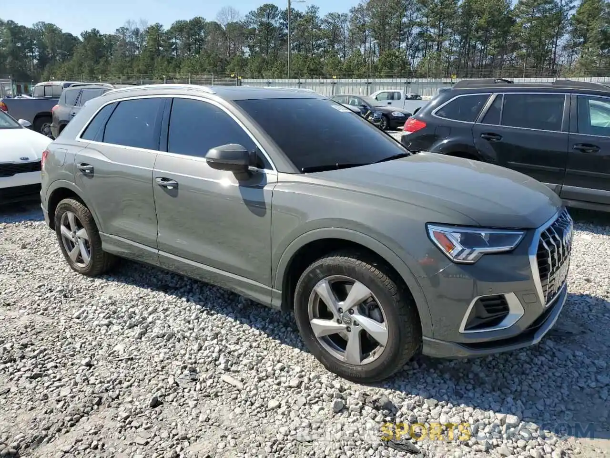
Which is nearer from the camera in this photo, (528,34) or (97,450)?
(97,450)

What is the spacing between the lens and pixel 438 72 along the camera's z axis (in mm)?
52562

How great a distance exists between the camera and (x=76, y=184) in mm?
4449

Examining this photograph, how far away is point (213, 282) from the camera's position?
3600 mm

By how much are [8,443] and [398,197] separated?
2.44 meters

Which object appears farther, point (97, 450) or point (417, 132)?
point (417, 132)

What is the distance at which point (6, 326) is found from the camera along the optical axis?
379 centimetres

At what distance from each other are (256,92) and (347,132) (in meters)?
0.79

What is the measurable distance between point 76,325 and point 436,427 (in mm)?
2738

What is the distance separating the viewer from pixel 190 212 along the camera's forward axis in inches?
140

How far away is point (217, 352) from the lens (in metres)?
3.37

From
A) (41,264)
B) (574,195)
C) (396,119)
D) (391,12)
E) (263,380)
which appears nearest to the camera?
(263,380)

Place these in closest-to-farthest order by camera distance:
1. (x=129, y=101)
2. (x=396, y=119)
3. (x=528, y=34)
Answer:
(x=129, y=101), (x=396, y=119), (x=528, y=34)

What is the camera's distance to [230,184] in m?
3.31

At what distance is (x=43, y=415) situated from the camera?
2760mm

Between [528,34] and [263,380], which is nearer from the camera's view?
[263,380]

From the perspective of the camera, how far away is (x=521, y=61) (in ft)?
219

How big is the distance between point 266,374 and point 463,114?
200 inches

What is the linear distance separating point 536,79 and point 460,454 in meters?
37.0

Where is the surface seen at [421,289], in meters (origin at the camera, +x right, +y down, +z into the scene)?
(0.61, 0.32, 2.58)

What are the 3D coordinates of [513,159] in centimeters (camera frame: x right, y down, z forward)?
(270, -90, 638)

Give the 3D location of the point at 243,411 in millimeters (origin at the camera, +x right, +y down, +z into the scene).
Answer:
(-346, 1028, 2785)

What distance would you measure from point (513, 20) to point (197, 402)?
259 ft
